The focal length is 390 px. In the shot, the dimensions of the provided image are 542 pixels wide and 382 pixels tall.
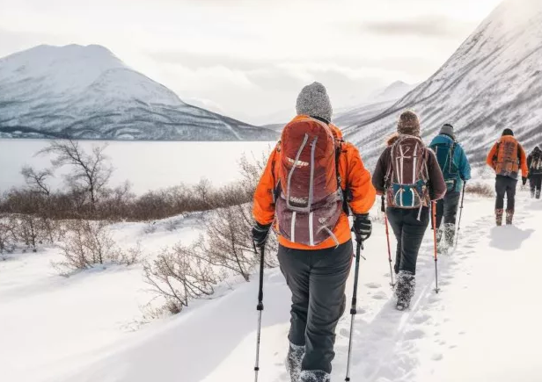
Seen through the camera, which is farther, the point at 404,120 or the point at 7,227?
the point at 7,227

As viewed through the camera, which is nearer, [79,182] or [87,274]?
[87,274]

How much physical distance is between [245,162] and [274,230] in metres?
9.11

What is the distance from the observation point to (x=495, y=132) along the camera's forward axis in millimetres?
69262

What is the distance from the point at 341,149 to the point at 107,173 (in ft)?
156

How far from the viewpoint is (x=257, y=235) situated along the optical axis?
366 centimetres

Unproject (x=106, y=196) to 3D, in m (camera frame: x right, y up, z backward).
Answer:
(-17.44, -0.46, -45.79)

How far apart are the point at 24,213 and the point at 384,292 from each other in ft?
68.0

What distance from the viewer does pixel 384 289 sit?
246 inches

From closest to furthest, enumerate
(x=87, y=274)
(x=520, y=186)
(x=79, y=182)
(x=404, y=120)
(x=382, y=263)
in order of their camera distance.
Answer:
(x=404, y=120) < (x=382, y=263) < (x=87, y=274) < (x=520, y=186) < (x=79, y=182)

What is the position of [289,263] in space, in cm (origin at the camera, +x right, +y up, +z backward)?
(18, -61, -332)

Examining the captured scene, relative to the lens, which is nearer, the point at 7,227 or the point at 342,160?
the point at 342,160

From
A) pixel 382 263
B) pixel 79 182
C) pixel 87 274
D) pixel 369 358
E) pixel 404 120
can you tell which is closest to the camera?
pixel 369 358

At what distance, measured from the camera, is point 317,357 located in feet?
10.9

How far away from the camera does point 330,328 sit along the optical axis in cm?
334

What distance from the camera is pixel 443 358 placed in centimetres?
390

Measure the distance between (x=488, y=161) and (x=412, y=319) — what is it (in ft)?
19.8

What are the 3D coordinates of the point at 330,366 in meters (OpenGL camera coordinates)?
(0.51, -1.45, -3.28)

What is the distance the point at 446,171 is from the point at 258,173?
19.5 ft

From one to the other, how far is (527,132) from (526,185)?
55.0 metres

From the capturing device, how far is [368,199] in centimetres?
330

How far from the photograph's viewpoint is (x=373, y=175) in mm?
5445

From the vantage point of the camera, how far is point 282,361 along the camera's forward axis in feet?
14.8
